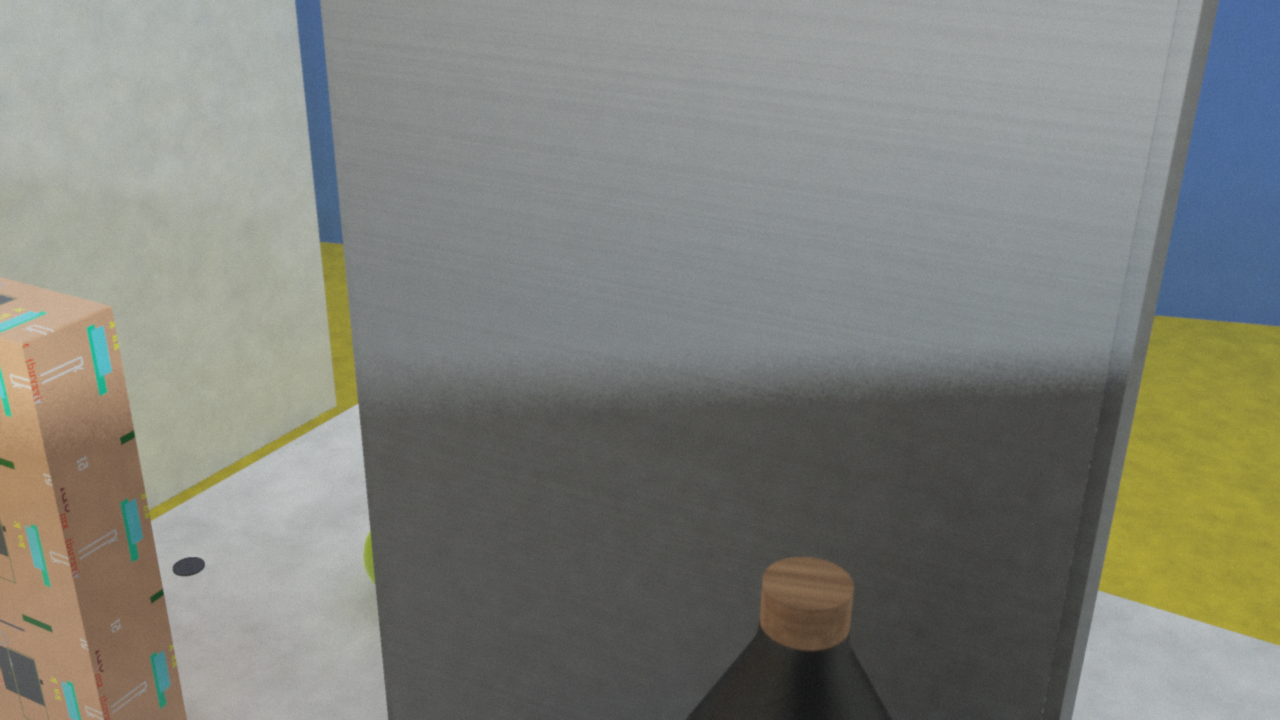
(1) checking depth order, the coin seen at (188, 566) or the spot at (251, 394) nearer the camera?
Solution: the coin seen at (188, 566)
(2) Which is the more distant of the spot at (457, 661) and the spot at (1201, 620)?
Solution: the spot at (1201, 620)
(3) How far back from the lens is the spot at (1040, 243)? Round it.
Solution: about 17 inches
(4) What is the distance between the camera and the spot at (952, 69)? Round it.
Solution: about 17 inches
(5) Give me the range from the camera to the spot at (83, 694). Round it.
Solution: about 26 inches
